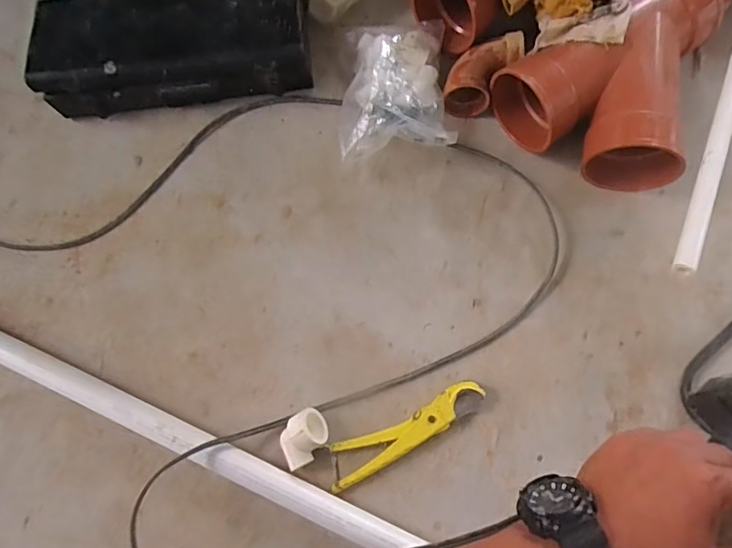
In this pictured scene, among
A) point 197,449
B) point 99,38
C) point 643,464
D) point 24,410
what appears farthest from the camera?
point 99,38

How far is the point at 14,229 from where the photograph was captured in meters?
0.71

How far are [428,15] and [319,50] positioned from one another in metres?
0.17

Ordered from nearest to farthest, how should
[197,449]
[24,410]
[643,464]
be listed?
[643,464] < [197,449] < [24,410]

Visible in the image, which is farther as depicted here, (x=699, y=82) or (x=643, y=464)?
(x=699, y=82)

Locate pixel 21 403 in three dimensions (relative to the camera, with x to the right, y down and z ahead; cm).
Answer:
(-41.0, 15.4, 62.3)

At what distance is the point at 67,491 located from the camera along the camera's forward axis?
24.05 inches

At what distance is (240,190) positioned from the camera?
706mm

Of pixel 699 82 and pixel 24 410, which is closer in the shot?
pixel 24 410

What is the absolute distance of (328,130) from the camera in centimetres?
72.4

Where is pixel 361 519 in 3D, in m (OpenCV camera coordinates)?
(-0.004, 0.270, 0.566)

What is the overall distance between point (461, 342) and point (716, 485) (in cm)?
33.7

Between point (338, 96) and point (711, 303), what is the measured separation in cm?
57.7

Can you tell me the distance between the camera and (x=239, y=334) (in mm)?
645

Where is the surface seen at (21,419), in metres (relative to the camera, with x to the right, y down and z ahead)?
(-0.406, 0.171, 0.618)

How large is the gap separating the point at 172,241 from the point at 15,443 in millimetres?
294

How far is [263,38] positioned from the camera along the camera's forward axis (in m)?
0.68

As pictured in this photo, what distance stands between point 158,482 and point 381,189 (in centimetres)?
44.4

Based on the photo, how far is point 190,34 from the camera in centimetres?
67.5

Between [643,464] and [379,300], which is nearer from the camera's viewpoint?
[643,464]

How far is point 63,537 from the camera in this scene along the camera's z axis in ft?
1.96

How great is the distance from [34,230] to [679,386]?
0.86 m

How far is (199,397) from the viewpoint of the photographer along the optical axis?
62.5 centimetres
